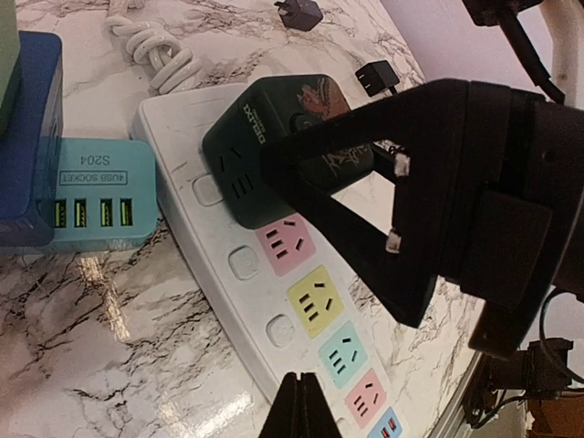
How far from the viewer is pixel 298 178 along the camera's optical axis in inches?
4.43

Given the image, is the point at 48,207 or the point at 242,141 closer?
the point at 48,207

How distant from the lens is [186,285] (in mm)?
164

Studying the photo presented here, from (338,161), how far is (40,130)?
109 mm

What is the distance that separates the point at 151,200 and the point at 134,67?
0.108 metres

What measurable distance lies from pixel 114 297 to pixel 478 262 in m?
0.158

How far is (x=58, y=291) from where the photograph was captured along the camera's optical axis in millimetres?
119

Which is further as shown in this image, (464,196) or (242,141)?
(242,141)

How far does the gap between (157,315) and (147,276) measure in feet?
0.072

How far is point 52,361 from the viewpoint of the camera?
10.8 cm

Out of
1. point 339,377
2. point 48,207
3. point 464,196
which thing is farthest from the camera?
point 339,377

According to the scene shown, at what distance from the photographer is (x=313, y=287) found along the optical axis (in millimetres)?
180

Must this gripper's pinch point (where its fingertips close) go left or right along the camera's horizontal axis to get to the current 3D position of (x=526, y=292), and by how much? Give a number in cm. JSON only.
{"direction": "right", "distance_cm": 4.9}

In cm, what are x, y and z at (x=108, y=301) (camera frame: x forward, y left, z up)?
(13.5, 9.7, -3.9)

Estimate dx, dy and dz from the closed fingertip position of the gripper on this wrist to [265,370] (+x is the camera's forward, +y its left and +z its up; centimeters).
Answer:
(6.0, 1.8, -2.5)

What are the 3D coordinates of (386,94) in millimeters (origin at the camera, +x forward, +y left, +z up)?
(353, -112, 164)

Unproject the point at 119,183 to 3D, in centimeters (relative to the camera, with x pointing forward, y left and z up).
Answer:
(12.4, 8.1, 1.9)

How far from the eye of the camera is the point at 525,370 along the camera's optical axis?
0.323 metres

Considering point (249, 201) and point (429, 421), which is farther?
point (429, 421)

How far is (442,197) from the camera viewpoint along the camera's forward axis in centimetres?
6.4

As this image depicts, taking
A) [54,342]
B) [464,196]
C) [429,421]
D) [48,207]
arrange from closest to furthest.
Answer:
1. [464,196]
2. [48,207]
3. [54,342]
4. [429,421]

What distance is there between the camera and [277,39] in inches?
10.17

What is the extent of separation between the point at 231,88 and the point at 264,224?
3.59 inches

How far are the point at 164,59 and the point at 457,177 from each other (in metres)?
0.187

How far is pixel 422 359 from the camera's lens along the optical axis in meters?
0.285

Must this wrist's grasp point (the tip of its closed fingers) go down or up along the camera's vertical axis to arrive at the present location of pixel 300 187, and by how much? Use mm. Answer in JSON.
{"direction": "up", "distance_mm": 67}

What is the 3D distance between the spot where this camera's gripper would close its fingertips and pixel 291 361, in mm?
71
